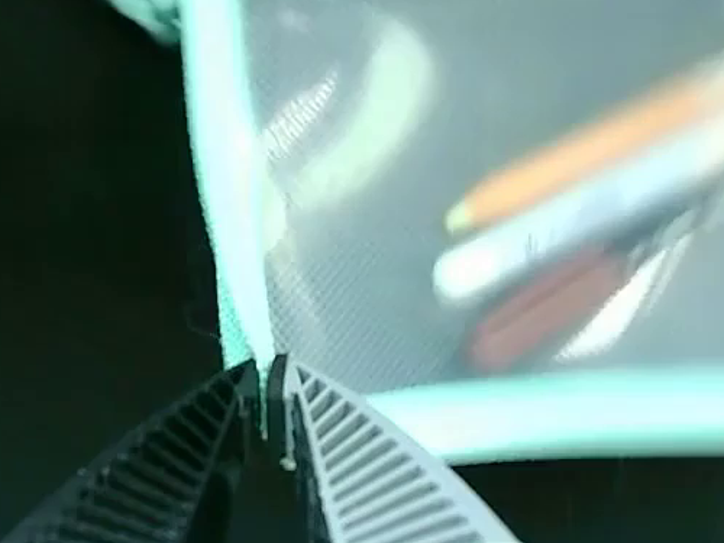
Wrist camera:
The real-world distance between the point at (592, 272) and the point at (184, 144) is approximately 13.9 cm.
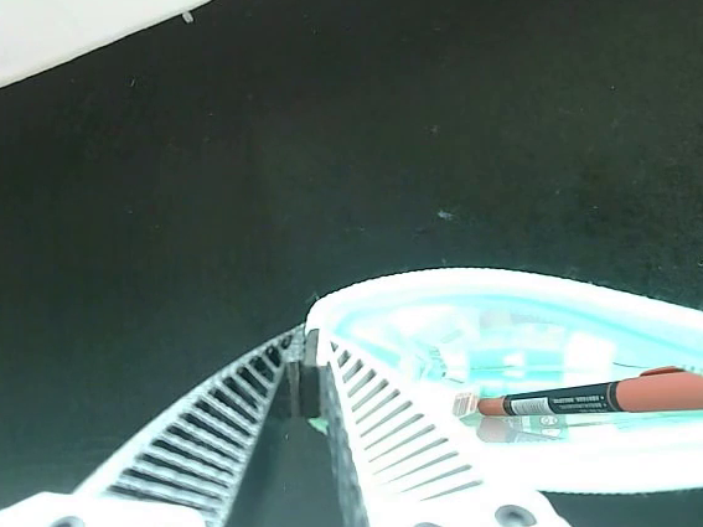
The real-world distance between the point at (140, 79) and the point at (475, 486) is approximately 35.5 cm.
